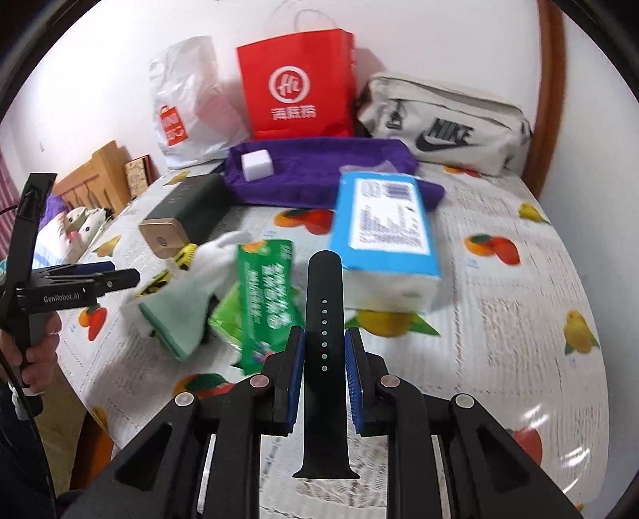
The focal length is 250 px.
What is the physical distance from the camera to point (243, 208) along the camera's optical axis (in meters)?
0.35

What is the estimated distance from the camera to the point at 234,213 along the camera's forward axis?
34.5 centimetres

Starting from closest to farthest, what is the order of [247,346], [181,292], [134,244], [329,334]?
[329,334] < [247,346] < [181,292] < [134,244]

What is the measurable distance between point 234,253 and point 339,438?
180mm

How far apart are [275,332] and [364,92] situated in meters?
0.53

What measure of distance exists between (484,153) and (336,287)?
17.94 inches

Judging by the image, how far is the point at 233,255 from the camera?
0.22m

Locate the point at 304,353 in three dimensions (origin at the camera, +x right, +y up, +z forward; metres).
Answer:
(-0.009, -0.037, 0.109)

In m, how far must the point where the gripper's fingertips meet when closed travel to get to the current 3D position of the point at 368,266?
0.07

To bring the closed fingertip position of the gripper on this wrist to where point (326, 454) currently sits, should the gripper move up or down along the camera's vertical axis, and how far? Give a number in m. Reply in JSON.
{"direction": "down", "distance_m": 0.043}

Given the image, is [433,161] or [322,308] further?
[433,161]

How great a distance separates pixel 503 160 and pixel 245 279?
535 millimetres

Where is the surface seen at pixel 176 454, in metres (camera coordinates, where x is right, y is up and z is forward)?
(-0.037, -0.046, 0.040)

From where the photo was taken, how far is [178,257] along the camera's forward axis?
25.0 centimetres

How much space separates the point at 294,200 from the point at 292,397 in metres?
0.29

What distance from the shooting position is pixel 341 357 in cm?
11.3

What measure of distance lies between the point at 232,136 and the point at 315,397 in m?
0.57

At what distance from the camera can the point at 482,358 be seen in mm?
171

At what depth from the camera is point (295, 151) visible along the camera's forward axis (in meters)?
0.46

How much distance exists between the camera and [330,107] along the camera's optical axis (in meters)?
0.41

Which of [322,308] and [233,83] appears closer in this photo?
[322,308]

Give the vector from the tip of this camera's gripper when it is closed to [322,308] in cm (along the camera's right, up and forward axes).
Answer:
(-0.3, 1.7, 0.1)

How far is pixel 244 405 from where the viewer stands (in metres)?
0.06

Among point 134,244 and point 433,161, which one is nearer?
point 134,244

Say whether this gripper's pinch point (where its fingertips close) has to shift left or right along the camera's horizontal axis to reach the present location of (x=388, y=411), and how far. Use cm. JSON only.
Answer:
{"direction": "right", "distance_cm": 1.9}

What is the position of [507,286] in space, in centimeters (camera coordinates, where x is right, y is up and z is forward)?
(20.1, -1.7, 21.7)

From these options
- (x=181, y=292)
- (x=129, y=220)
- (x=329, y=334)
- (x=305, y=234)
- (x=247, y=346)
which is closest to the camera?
(x=329, y=334)
